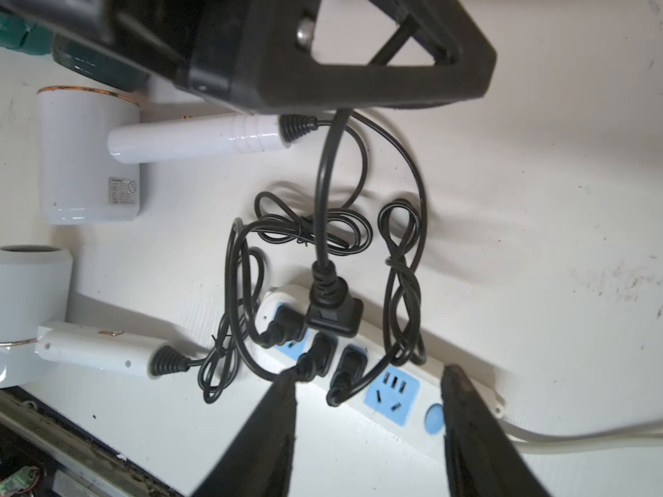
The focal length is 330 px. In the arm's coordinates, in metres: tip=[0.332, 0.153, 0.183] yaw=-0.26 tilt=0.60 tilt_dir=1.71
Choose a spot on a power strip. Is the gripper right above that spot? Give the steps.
Power strip: at (400, 400)
Where the gripper would land: (420, 289)
Offset right in the picture ≈ -0.013 m
Offset up in the picture ≈ -0.071 m
Picture right, in the arm's axes = (cos(yaw), sin(yaw)) = (cos(-0.26), sin(-0.26)) = (0.966, -0.257)
Picture up, in the arm's axes = (-sin(yaw), cos(yaw)) = (0.257, 0.966)
Move = offset right × picture right + offset up × picture up = -0.013 × (0.966, -0.257) + (-0.071) × (0.257, 0.966) = (-0.031, -0.065) m
Goal = tip + move = (0.332, 0.153) + (-0.031, -0.065) = (0.301, 0.088) m
Distance to move = √((-0.031)² + (-0.065)²) = 0.072 m
Lined up (within 0.02 m)? 0.072 ≥ 0.02, so no
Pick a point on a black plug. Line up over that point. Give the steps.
Black plug: at (351, 368)
Where the gripper would land: (420, 289)
Offset right in the picture ≈ -0.046 m
Offset up in the picture ≈ -0.048 m
Picture right, in the arm's axes = (cos(yaw), sin(yaw)) = (cos(-0.26), sin(-0.26)) = (0.966, -0.257)
Picture up, in the arm's axes = (-sin(yaw), cos(yaw)) = (0.257, 0.966)
Move = offset right × picture right + offset up × picture up = -0.046 × (0.966, -0.257) + (-0.048) × (0.257, 0.966) = (-0.057, -0.035) m
Goal = tip + move = (0.332, 0.153) + (-0.057, -0.035) = (0.275, 0.118) m
Distance to move = √((-0.057)² + (-0.035)²) = 0.067 m
Lined up to begin with (within 0.02 m)? 0.067 ≥ 0.02, so no
